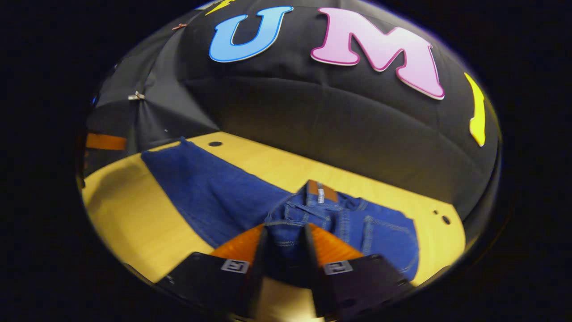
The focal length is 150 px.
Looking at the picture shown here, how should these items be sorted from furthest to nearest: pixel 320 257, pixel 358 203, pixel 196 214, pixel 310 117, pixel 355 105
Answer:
pixel 310 117
pixel 355 105
pixel 358 203
pixel 196 214
pixel 320 257

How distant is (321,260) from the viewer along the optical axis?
73 mm

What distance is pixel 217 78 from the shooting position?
42.0cm

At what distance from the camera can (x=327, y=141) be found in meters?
0.41

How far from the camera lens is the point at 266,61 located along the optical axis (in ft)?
1.05

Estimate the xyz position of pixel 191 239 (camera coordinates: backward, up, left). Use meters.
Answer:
(-0.136, -0.116, 0.130)

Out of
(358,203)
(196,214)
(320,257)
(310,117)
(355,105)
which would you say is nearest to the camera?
(320,257)

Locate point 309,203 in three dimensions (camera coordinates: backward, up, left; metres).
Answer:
(-0.205, -0.066, -0.033)

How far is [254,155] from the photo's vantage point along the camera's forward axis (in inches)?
17.28

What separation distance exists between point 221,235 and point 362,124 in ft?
1.32

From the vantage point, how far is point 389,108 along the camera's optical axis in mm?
262

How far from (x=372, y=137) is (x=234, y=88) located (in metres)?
0.49

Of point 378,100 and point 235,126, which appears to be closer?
point 378,100

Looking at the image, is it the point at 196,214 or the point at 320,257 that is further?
the point at 196,214

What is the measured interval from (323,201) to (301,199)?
0.119 feet

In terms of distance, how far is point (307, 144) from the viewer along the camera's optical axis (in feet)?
1.46

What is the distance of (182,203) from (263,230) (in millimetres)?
166

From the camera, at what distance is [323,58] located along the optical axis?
0.837 ft

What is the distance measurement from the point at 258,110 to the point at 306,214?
1.338 ft

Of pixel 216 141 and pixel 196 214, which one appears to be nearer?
pixel 196 214

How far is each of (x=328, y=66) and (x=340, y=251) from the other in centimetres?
40.2

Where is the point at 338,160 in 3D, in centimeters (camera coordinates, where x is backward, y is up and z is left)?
(-42.6, 1.5, -16.3)

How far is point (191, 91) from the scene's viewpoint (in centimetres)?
50.2
